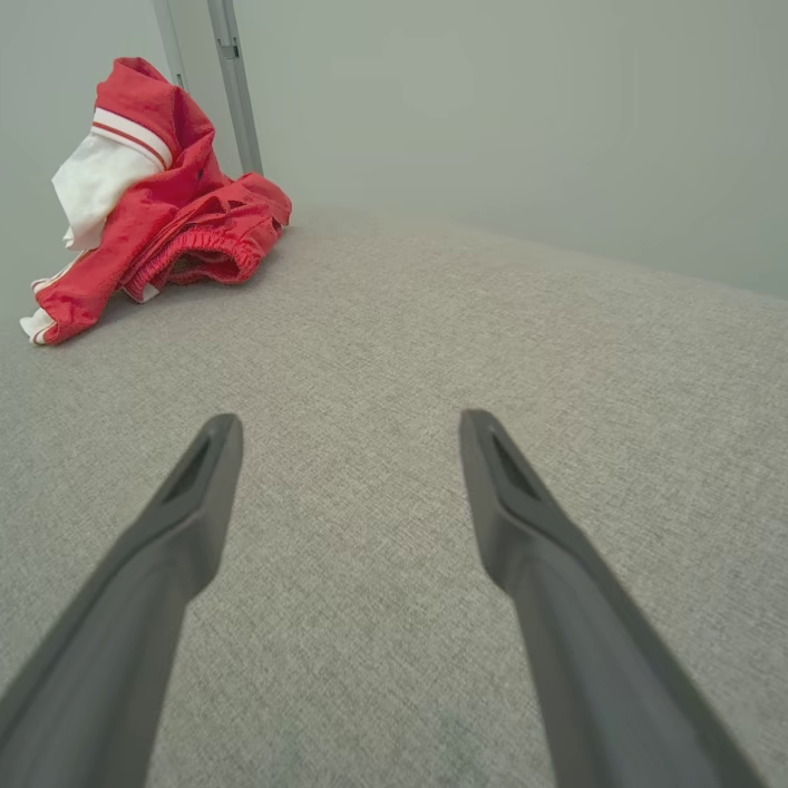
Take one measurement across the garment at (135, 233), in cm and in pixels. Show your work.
Actual span: about 20.7 cm
Endpoints: (57, 342), (212, 127)
Span in the image = sqrt((212 - 57)^2 + (342 - 127)^2) = 265 px
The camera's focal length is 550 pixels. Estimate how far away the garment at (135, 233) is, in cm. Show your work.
Distance from the camera = focal length * actual span / span in the image = 550 * 20.7 / 265 = 43.0 cm
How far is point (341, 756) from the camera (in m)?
0.159
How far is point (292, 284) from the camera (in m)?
0.412
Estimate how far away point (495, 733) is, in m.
0.155
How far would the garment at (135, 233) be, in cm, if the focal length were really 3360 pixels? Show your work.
Distance from the camera = focal length * actual span / span in the image = 3360 * 20.7 / 265 = 262.5 cm
